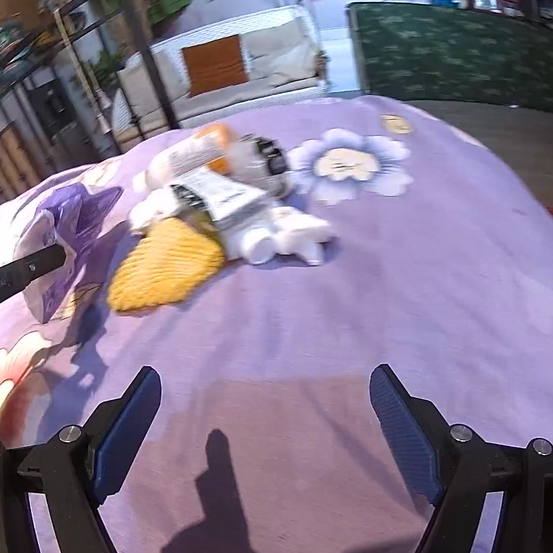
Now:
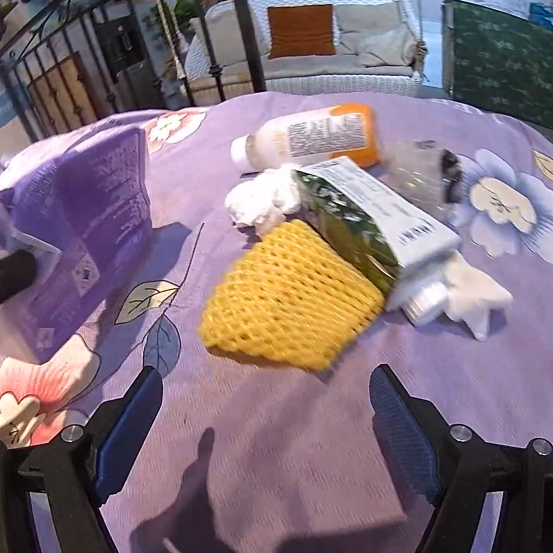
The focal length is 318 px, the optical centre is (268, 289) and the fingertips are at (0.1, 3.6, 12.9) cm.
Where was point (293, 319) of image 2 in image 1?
[159, 276]
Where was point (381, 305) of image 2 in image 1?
[220, 254]
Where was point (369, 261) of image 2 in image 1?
[207, 227]
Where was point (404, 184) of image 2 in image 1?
[239, 172]
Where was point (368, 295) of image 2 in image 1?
[211, 249]
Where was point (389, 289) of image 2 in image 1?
[222, 241]
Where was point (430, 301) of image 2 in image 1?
[251, 242]
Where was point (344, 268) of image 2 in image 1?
[198, 238]
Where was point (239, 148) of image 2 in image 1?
[140, 181]
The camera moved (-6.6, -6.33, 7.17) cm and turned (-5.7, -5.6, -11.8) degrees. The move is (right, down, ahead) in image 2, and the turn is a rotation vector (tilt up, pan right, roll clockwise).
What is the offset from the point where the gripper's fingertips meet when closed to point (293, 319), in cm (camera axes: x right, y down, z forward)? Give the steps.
Same point in image 1: (159, 276)
Lens distortion: small
Without the rotation = (159, 276) rotated by (5.7, 5.6, 11.8) degrees = (199, 226)
Shift in x = 199 - 293 = -94 px
Pixels from centre = 199 - 268 = -69 px
Depth = (focal length * move right - pixels from centre * move ahead) / shift = (318 * (-6.6) - (-69) * 7.17) / (-94) = (-2098.8 - (-494.73)) / (-94) = -1604.07 / (-94) = 17.1 cm
Right of the camera = (x - centre x) * depth / focal length = (293 - 268) * 17.1 / 318 = 1.3 cm
Down from the camera = (y - centre y) * depth / focal length = (319 - 289) * 17.1 / 318 = 1.6 cm
Offset = (right, down, depth) - fingertips = (1.3, 1.6, 17.1) - (0.1, 3.6, 12.9) = (1.2, -2.0, 4.2) cm
Would closing now pinch that exact spot? no
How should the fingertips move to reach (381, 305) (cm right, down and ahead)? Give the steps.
Same point in image 1: (220, 254)
Lens distortion: small
Without the rotation = (220, 254) rotated by (5.7, 5.6, 11.8) degrees = (262, 216)
Shift in x = 262 - 381 = -119 px
Pixels from centre = 262 - 268 = -6 px
Depth = (focal length * move right - pixels from centre * move ahead) / shift = (318 * (-6.6) - (-6) * 7.17) / (-119) = (-2098.8 - (-43.02)) / (-119) = -2055.78 / (-119) = 17.3 cm
Right of the camera: about 6.5 cm
Down from the camera: about 0.9 cm
Offset = (right, down, depth) - fingertips = (6.5, 0.9, 17.3) - (0.1, 3.6, 12.9) = (6.4, -2.7, 4.4) cm
Would closing now pinch that exact spot? no
